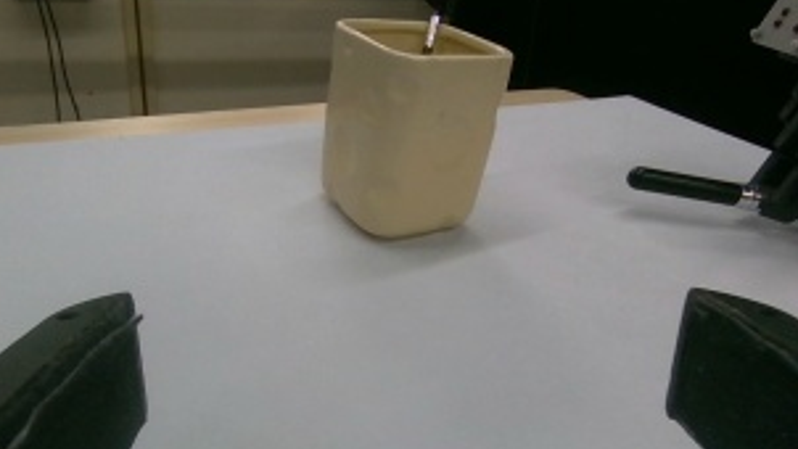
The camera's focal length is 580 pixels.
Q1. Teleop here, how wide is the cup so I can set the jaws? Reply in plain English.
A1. The cup is roughly 9.6 centimeters across.

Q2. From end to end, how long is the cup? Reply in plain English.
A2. The physical length of the cup comes to roughly 13.6 centimeters.

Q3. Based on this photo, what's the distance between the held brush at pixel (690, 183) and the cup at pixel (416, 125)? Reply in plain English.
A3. The 3D distance between the held brush and the cup comes to 22.9 centimeters.

